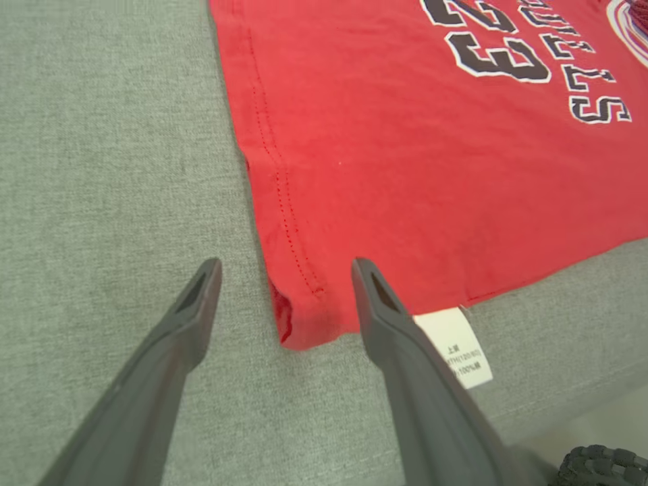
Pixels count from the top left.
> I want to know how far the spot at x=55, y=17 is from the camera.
137 millimetres.
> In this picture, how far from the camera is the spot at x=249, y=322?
Around 125 millimetres.
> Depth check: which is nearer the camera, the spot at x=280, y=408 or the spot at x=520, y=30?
The spot at x=280, y=408, by the look of it.
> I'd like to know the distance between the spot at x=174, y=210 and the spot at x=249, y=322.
I get 53 millimetres.
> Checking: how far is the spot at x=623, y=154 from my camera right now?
Somewhere near 232 millimetres.
